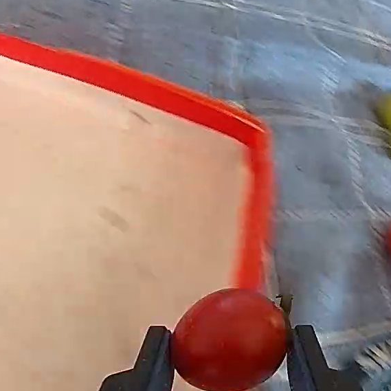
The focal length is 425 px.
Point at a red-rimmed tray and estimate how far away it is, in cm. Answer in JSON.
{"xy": [258, 134], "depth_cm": 22.8}
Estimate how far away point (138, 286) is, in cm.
19.2
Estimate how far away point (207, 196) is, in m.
0.225
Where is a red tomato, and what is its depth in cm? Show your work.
Location: (230, 350)
Edges: (172, 341), (288, 341)
Size in the image = 288 - 172 = 116 px
Actual size ~ 3.2 cm
Depth = focal length * actual size / size in the image = 425 * 3.2 / 116 = 11.7 cm
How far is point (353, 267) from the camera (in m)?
0.232
